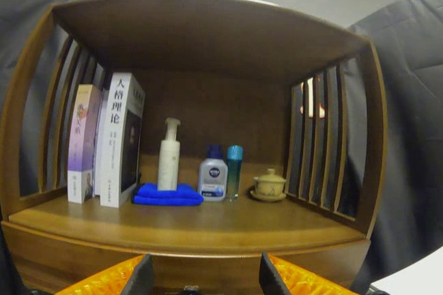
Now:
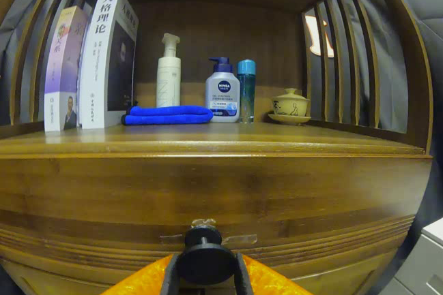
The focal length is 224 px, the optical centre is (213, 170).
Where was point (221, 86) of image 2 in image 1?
[212, 171]
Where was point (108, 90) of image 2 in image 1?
[121, 174]
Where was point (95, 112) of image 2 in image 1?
[112, 194]
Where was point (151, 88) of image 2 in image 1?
[154, 164]
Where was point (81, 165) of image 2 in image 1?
[118, 255]
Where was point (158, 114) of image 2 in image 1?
[160, 196]
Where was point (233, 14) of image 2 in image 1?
[229, 90]
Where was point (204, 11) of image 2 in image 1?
[204, 85]
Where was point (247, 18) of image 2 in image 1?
[241, 94]
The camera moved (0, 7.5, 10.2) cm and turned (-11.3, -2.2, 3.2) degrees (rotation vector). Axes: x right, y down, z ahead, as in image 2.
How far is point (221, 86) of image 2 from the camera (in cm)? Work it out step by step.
In image 1: (212, 171)
Lens distortion: too large to triangulate
Estimated depth ≈ 36.8 cm
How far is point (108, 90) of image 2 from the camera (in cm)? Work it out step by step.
In image 1: (121, 174)
Lens distortion: too large to triangulate
Estimated depth ≈ 27.1 cm
